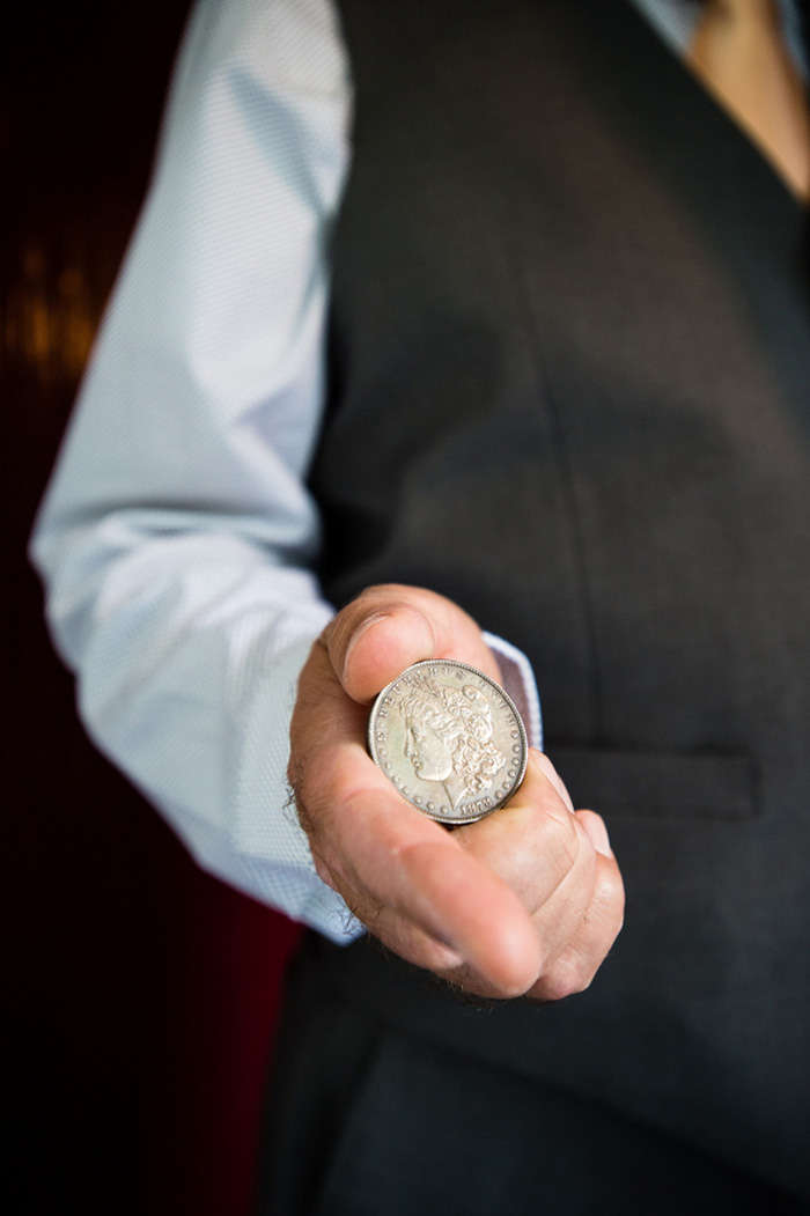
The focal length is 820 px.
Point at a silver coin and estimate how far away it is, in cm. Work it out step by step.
Pixel: (448, 741)
Opposite edges: (397, 677), (501, 805)
Size in the image = √((501 - 397)² + (805 - 677)²) = 165 px
Real size ≈ 3.8 cm
Distance = focal length × real size / size in the image = 820 × 3.8 / 165 = 18.9 cm
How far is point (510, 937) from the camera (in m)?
0.156
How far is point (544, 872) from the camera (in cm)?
16.9
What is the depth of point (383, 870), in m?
0.167
